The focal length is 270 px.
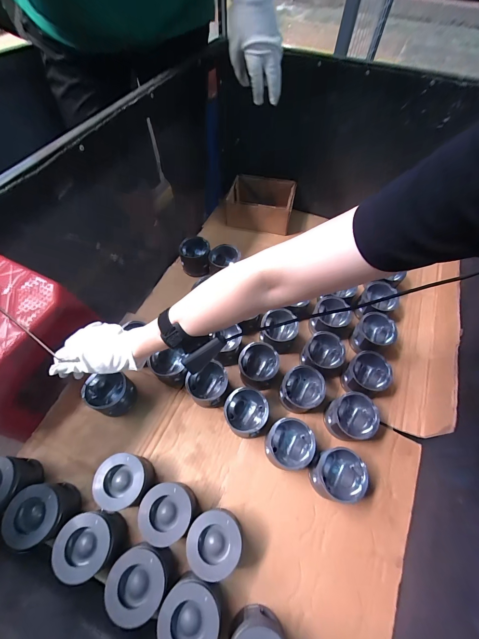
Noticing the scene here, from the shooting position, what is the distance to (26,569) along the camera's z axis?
40.0 centimetres

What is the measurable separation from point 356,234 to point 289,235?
2.062 feet

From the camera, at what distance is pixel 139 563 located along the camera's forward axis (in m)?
0.41

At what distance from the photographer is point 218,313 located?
35.9 cm

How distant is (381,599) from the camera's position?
44.8 cm

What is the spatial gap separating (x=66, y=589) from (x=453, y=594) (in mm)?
526

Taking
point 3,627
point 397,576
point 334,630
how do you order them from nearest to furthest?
point 3,627 → point 334,630 → point 397,576

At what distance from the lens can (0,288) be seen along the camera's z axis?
0.56 metres

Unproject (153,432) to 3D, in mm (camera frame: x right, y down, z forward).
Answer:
(-177, 235, 566)

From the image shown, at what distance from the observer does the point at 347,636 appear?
421 mm

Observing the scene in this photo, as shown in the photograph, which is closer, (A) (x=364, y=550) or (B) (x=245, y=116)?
(A) (x=364, y=550)

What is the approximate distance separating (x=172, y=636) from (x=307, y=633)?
21.0 cm

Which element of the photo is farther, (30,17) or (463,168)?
(30,17)

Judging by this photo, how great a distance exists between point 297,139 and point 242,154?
0.18 metres

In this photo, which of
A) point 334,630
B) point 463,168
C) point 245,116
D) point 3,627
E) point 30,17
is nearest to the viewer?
point 463,168

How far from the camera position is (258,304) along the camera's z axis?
350 mm

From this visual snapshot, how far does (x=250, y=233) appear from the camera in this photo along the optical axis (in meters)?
0.86

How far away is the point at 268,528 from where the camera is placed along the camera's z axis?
48.8 centimetres

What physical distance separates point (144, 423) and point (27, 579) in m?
0.26

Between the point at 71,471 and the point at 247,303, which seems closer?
the point at 247,303

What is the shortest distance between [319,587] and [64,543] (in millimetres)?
413

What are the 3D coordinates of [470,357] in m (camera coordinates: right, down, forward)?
(0.448, 0.074, 0.531)

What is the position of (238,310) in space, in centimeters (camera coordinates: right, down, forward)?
(-0.1, -1.2, 35.5)
